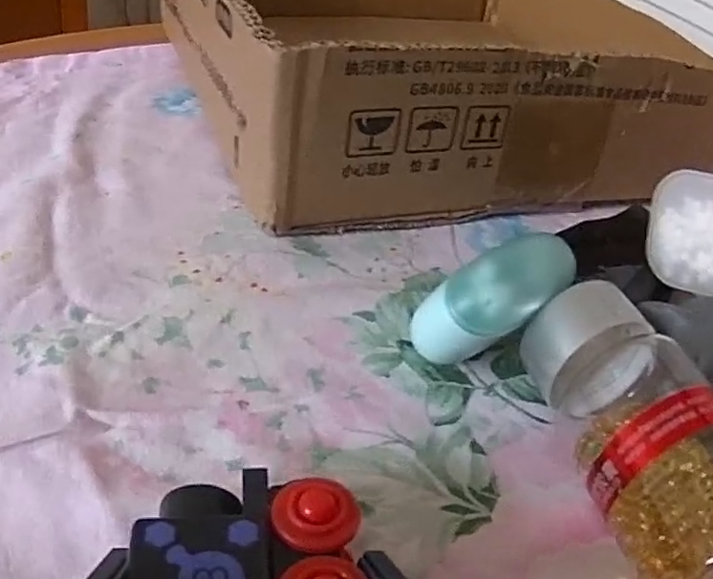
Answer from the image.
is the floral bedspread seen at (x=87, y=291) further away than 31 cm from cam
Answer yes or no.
no

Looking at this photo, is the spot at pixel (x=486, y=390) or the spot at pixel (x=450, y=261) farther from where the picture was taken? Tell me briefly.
Looks like the spot at pixel (x=450, y=261).

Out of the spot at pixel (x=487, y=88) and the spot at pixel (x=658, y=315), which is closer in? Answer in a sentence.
The spot at pixel (x=658, y=315) is closer to the camera.

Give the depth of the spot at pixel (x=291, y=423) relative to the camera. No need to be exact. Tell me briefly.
Looks like 20 cm.

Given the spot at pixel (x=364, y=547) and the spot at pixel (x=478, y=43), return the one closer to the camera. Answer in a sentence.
The spot at pixel (x=364, y=547) is in front.

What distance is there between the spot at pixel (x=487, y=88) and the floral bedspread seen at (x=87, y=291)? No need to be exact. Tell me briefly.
Close to 16 cm.

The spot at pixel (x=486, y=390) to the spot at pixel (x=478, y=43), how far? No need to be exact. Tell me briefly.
Around 32 cm.

